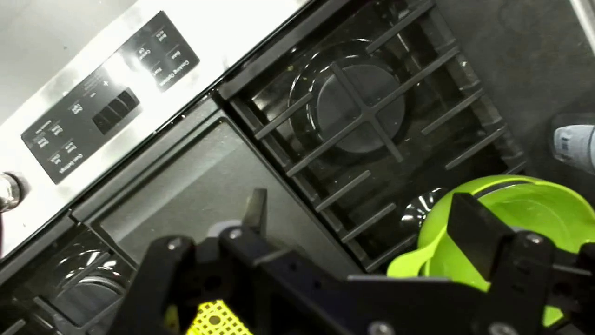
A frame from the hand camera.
The dark control display near (94, 112) is approximately 7 centimeters in width.
At its longest, the dark control display near (94, 112) measures roughly 24 centimeters.
The camera depth at the dark control display near (94, 112) is 41 centimeters.
